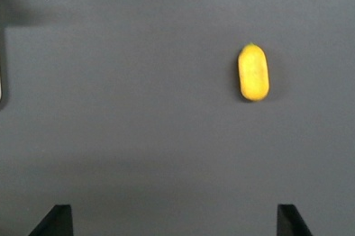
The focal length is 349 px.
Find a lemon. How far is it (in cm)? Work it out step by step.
Position in the image: (252, 72)
Edge pixels: (250, 43), (256, 101)
Size in pixels = √((256 - 250)² + (101 - 43)²) = 58 px
True size ≈ 9.0 cm
Distance = focal length × true size / size in pixels = 349 × 9.0 / 58 = 54.2 cm
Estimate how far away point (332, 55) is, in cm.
56.7
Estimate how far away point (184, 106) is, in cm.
58.1
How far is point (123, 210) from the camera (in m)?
0.603
